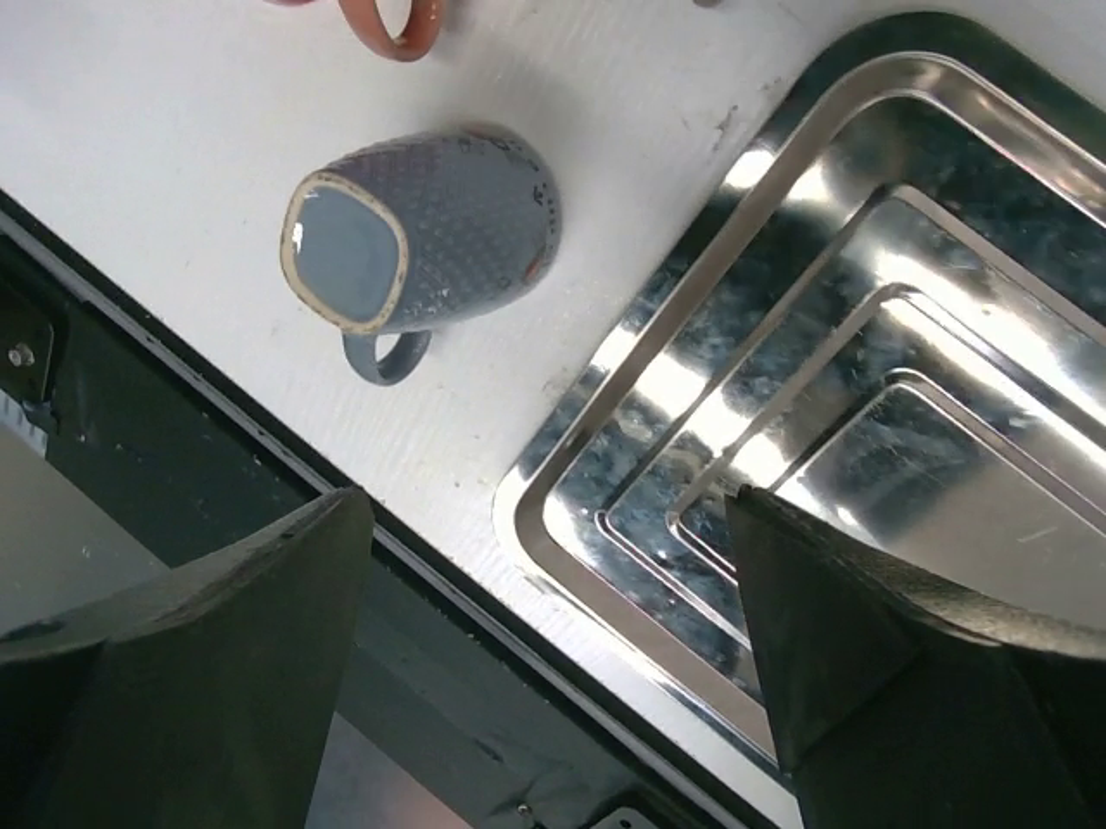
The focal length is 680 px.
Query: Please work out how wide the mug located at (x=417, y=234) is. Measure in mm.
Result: 62 mm.
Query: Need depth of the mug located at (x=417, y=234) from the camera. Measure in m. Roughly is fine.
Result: 0.19 m.
